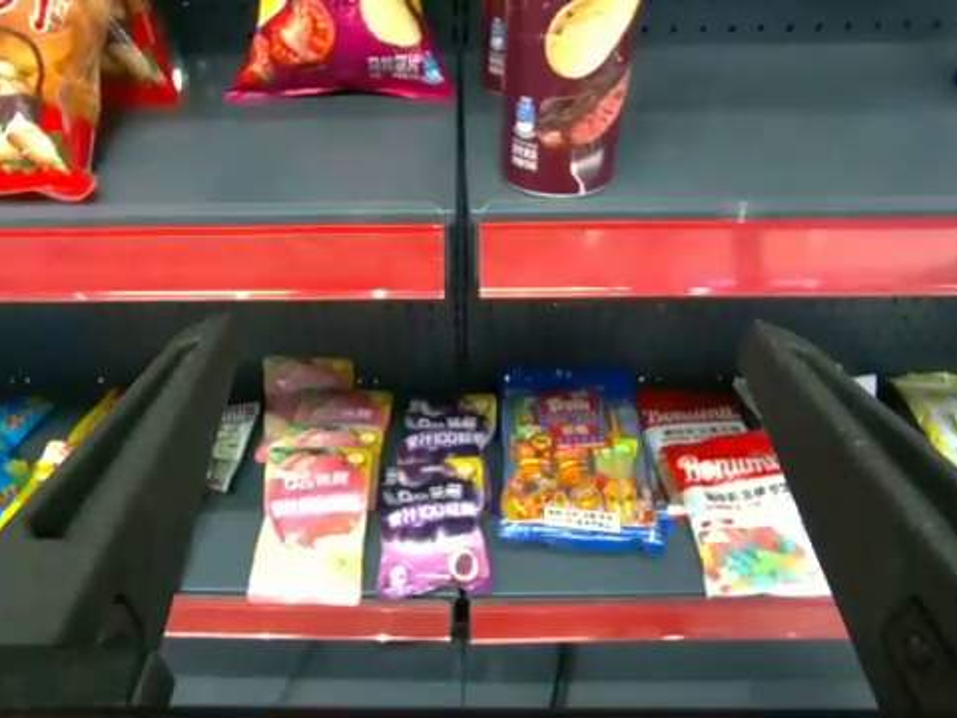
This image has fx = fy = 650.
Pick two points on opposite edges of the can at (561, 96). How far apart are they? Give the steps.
True span ~ 6.2 cm
Edge pixels: (502, 93), (624, 100)
Apparent span = sqrt((624 - 502)**2 + (100 - 93)**2) = 122 px
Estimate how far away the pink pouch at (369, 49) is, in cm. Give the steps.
True span ~ 13.5 cm
Edge pixels: (249, 50), (435, 49)
Apparent span = sqrt((435 - 249)**2 + (50 - 49)**2) = 186 px
Distance from the camera = focal length * true span / apparent span = 650 * 13.5 / 186 = 47.2 cm
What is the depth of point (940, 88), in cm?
46.4
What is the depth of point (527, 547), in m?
0.648
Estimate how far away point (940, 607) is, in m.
0.076
